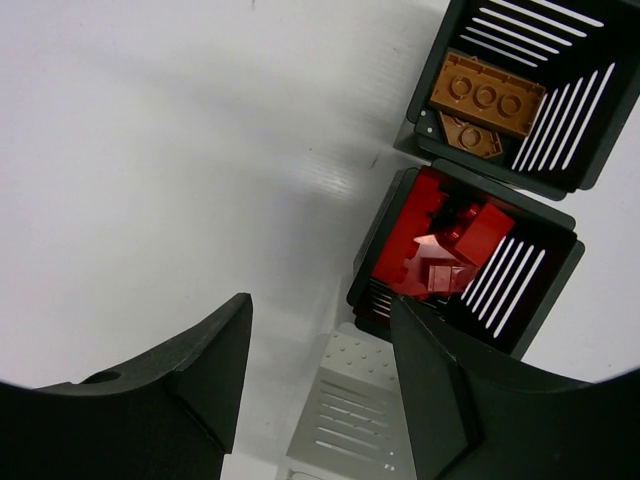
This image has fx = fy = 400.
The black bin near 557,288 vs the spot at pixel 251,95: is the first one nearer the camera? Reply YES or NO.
YES
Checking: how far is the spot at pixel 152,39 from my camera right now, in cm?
26.9 cm
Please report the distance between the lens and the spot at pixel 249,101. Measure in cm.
27.1 cm
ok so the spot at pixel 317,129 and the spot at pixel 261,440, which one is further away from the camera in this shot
the spot at pixel 261,440
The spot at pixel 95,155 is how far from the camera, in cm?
28.5 cm
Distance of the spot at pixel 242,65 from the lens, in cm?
26.7 cm
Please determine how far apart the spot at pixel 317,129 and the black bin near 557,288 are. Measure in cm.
17.7 cm
